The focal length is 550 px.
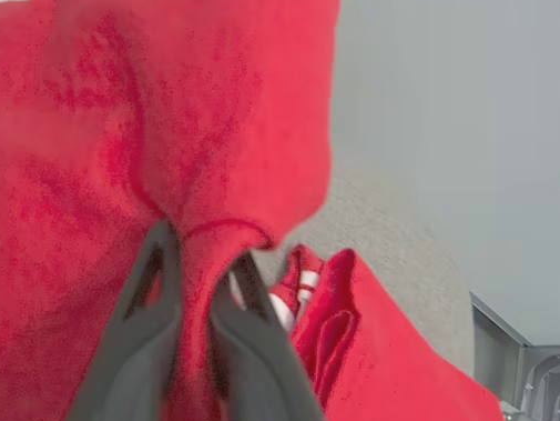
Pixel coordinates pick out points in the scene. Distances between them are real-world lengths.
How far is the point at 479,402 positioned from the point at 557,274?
2.053 feet

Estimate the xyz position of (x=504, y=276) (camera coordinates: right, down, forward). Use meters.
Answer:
(0.348, 0.103, 0.911)

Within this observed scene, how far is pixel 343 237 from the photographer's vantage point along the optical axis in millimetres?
323

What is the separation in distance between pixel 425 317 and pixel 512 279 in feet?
2.077

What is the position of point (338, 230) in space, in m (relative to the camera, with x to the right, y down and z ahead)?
(0.033, 0.011, 0.322)

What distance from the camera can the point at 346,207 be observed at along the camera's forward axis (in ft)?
1.104

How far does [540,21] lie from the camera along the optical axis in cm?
52.7

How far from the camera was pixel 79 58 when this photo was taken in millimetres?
119

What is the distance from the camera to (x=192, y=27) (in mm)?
109

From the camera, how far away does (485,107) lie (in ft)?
2.062

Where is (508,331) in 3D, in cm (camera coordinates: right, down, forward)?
(39.3, 21.1, 100.9)

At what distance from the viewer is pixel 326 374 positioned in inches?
9.57

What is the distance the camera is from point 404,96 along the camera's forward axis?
641 mm

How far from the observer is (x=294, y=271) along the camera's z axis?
0.268m
